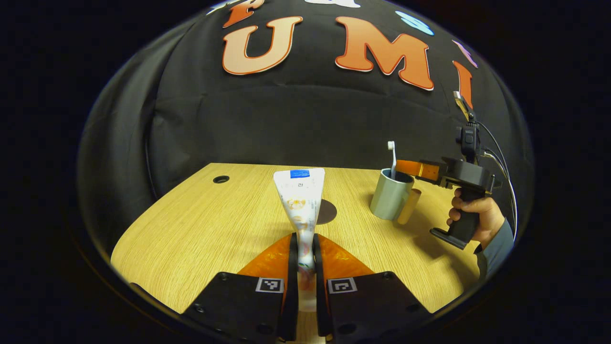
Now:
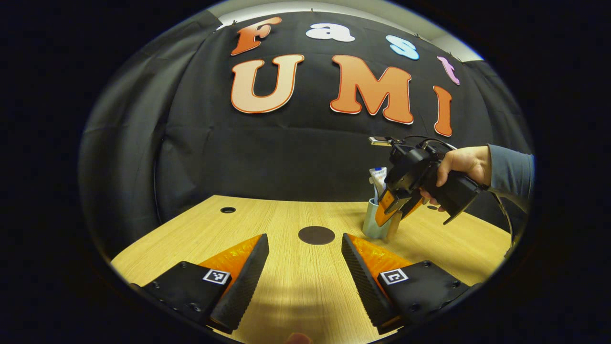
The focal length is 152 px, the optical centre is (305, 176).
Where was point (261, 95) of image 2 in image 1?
[255, 56]
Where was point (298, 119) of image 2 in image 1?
[298, 76]
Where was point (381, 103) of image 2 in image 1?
[396, 64]
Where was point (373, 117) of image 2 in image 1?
[388, 77]
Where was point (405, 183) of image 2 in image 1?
moved
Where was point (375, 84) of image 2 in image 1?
[388, 45]
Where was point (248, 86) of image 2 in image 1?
[240, 49]
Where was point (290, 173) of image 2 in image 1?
[291, 135]
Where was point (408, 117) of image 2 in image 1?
[428, 83]
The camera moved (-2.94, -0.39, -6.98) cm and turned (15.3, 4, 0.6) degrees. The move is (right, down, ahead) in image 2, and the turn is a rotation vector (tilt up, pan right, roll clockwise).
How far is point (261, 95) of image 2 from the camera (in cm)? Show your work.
In image 1: (255, 56)
Lens distortion: too large to triangulate
Estimated depth ~ 52.2 cm
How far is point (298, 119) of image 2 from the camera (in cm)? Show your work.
In image 1: (298, 76)
Lens distortion: too large to triangulate
Estimated depth ~ 55.3 cm
